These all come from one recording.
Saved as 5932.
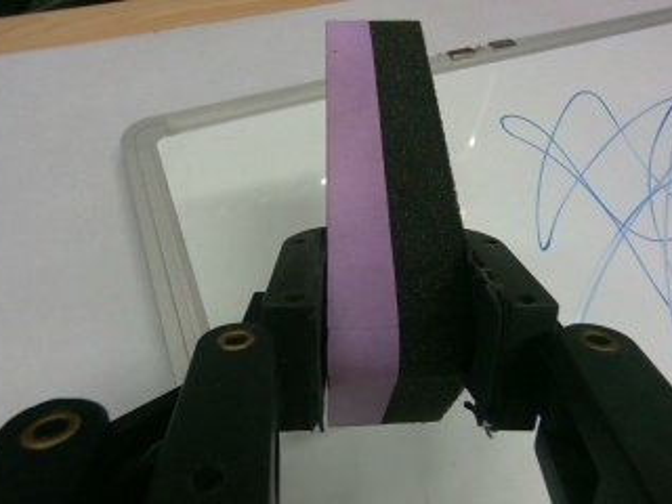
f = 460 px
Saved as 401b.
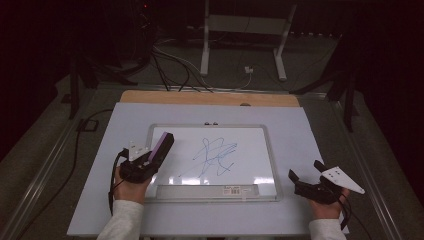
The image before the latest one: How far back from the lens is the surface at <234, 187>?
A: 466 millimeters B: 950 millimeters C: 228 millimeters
C
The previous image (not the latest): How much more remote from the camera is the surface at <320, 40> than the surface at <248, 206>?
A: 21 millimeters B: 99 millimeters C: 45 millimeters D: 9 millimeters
B
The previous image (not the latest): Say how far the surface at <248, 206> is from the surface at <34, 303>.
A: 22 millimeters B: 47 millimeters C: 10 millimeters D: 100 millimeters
D
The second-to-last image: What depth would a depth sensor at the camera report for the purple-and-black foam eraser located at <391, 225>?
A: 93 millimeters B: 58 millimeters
A
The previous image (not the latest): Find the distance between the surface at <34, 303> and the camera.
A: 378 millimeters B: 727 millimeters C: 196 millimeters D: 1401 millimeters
C
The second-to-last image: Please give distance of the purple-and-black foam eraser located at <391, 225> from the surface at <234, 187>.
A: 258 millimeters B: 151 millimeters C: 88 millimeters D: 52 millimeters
B
